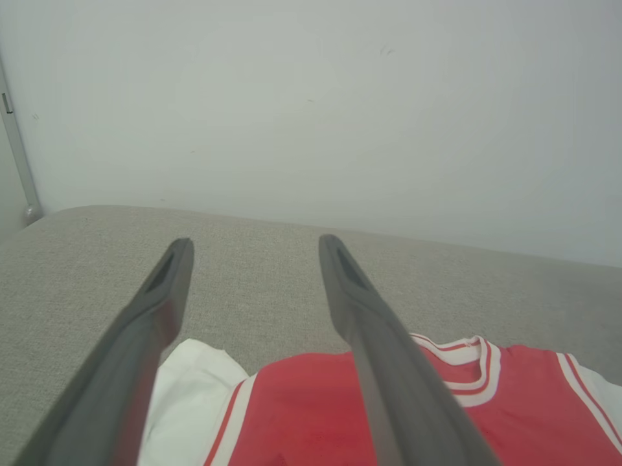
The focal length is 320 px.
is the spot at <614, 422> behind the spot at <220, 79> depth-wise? no
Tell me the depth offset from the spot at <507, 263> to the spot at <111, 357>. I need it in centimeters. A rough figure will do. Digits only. -42
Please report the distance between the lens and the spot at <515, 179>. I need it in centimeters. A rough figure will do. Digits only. 64
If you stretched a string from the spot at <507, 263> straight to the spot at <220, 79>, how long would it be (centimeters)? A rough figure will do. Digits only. 52
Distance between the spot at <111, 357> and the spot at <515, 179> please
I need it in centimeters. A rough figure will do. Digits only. 73
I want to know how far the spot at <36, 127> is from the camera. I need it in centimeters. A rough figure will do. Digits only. 54
